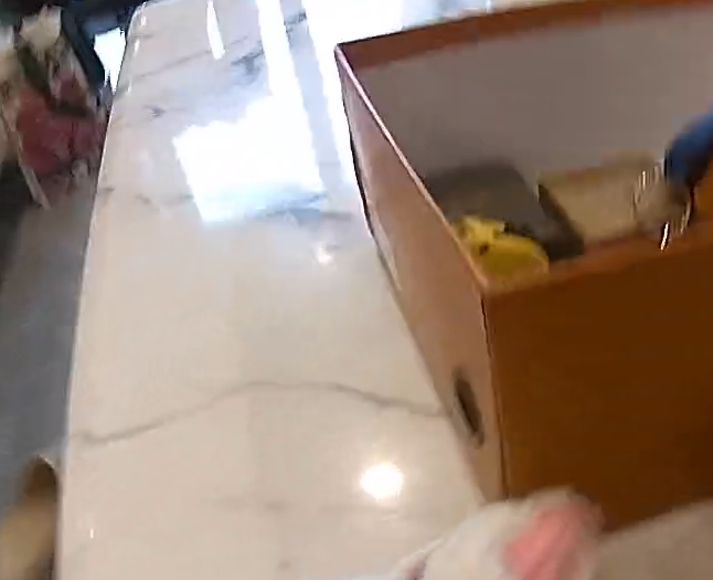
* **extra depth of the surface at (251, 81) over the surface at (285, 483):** 366 mm
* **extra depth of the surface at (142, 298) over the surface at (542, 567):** 262 mm
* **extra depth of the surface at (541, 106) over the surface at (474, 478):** 103 mm
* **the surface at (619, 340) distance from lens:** 220 mm
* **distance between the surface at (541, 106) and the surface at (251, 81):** 347 mm
